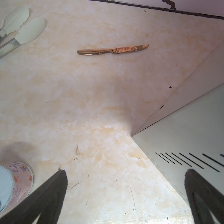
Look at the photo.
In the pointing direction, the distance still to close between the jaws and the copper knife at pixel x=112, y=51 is 338 mm.
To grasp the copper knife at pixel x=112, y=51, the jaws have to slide left.
